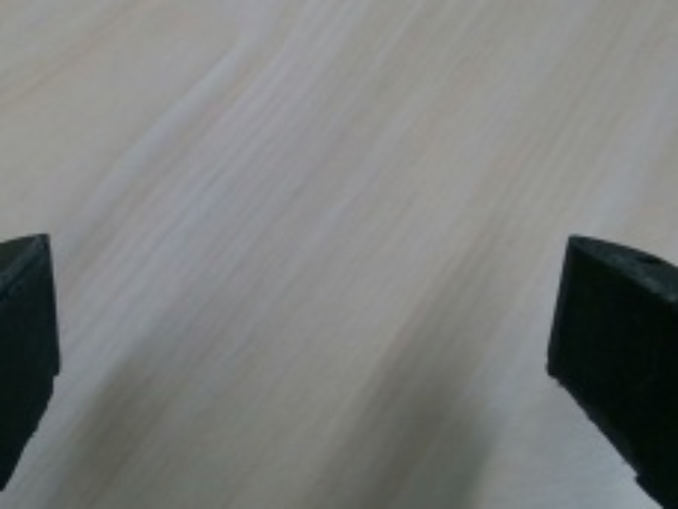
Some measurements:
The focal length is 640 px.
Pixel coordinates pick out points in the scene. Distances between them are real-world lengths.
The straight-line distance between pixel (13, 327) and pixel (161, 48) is 9 cm.
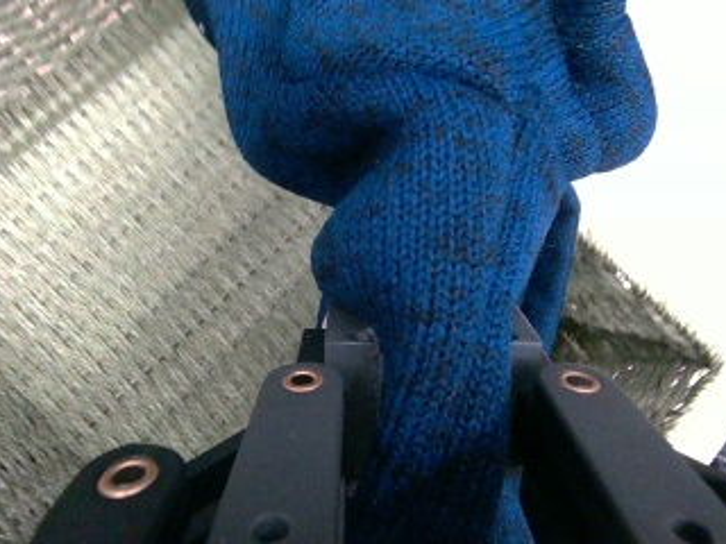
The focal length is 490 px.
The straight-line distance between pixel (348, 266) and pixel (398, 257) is 1 cm.
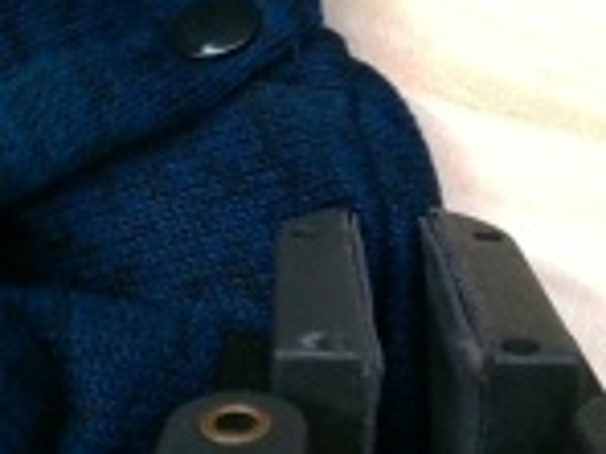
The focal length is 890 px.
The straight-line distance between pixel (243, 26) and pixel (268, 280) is 4 cm.
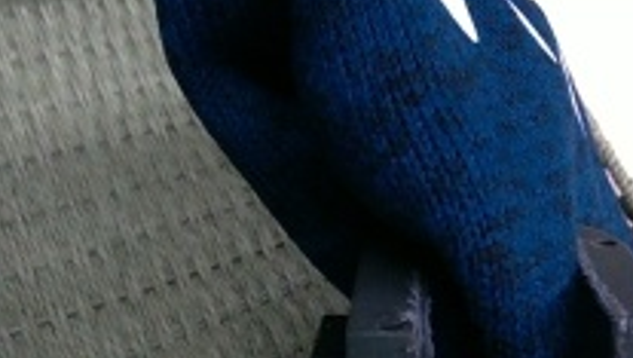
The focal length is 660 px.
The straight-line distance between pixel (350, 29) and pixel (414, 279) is 3 cm.
